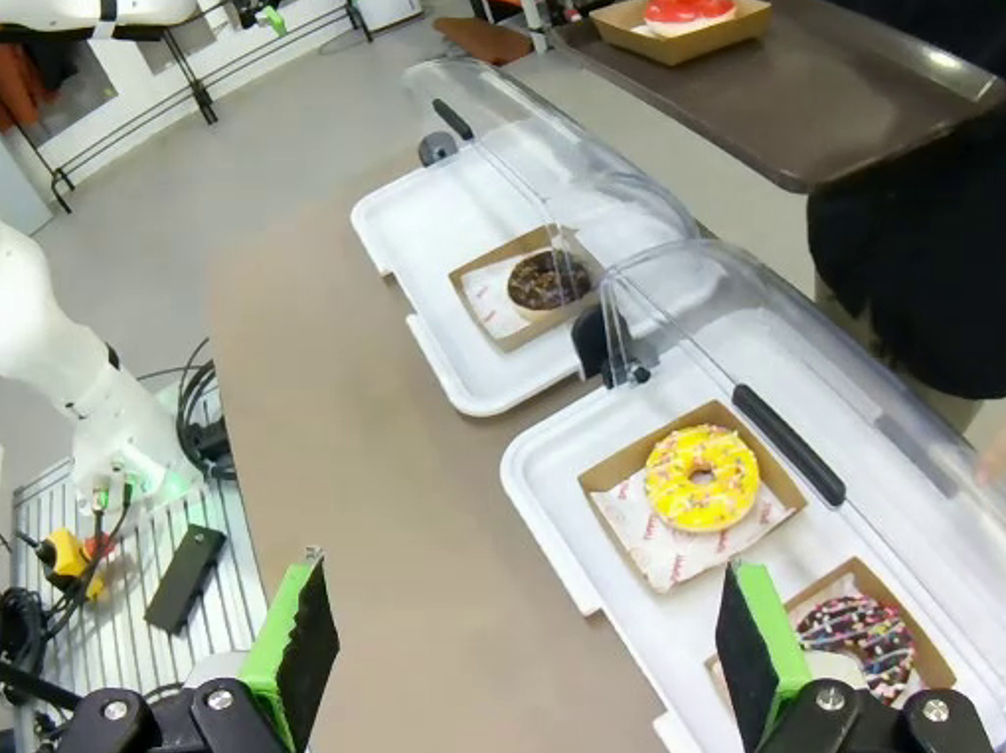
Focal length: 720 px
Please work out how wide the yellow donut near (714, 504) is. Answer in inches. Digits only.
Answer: 3.7
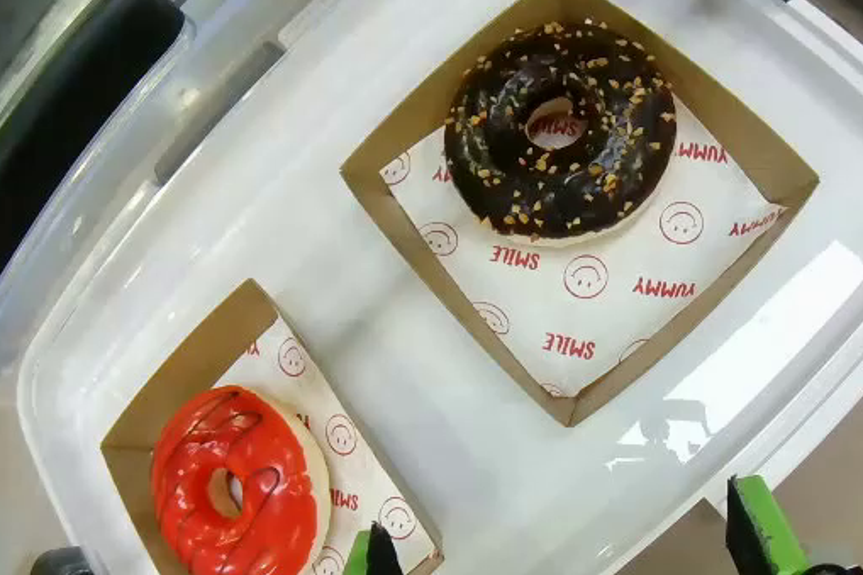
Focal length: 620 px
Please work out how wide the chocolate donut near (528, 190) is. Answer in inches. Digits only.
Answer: 3.5
